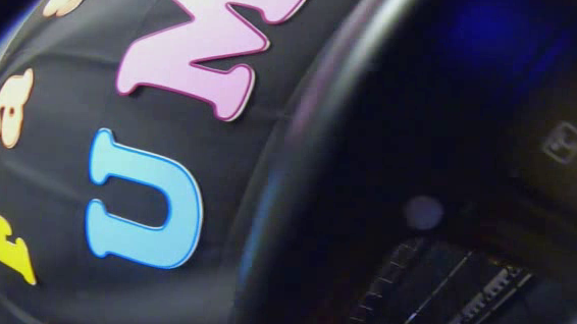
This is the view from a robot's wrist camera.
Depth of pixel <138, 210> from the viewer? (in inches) It's 26.0 inches away.
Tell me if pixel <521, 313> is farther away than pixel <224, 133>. no
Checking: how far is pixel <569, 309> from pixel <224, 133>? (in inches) It's about 22.4 inches.
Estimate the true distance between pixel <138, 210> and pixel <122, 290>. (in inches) Estimated: 10.4 inches.
